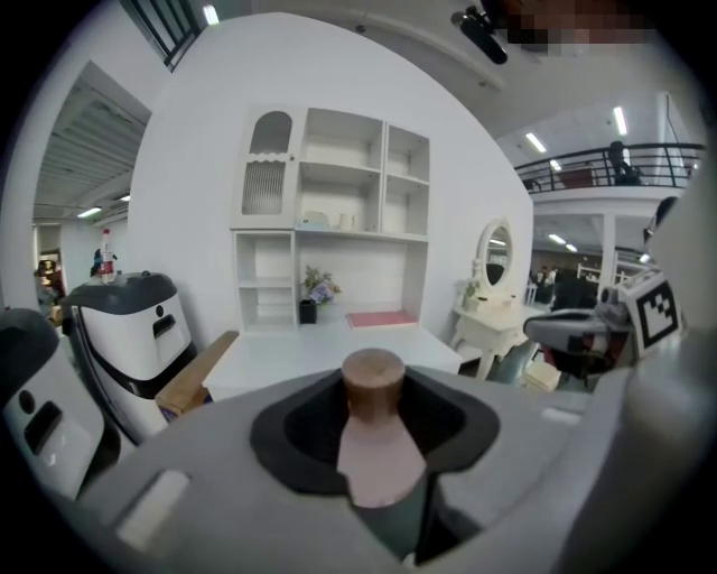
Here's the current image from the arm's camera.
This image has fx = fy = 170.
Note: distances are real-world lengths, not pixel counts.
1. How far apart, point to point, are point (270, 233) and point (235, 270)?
Roughly 0.230 m
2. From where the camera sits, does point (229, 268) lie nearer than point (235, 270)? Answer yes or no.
No
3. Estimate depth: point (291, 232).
Roughly 0.684 m
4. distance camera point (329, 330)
Roughly 0.858 m
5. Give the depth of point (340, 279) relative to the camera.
Roughly 1.026 m
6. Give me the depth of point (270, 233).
Roughly 0.675 m
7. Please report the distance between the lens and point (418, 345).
Roughly 0.756 m
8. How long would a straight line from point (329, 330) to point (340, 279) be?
Roughly 0.320 m
